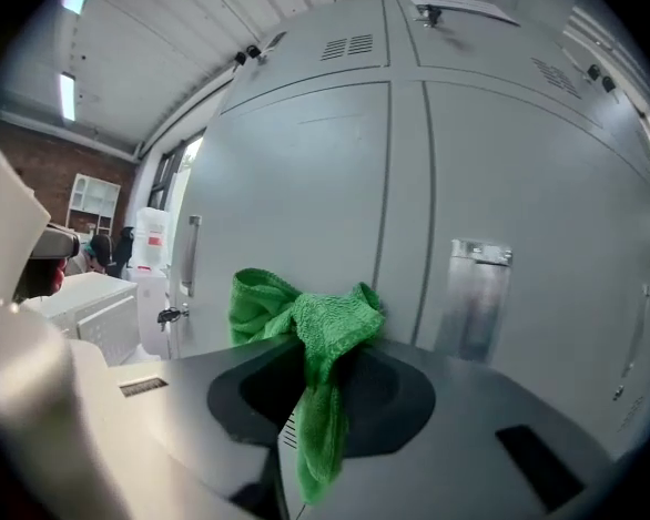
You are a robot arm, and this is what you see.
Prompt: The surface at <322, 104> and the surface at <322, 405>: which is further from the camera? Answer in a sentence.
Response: Comparing the surface at <322, 405> and the surface at <322, 104>, the more distant object is the surface at <322, 104>.

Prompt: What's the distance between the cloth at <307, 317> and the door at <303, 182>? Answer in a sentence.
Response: The vector from the cloth at <307, 317> to the door at <303, 182> has a length of 10.1cm.

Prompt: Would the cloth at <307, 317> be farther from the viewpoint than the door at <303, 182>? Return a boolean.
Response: false

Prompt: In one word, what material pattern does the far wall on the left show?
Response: Brick

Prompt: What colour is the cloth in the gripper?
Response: The cloth is green.

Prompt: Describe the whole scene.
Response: A wide-angle camera looks past a gripper holding a piece of fabric towards large metal cabinet doors with handles and vents. On the left, the room opens out to a white unit, a water dispenser and shelving by the far wall. Lights hang from the pale ceiling above.

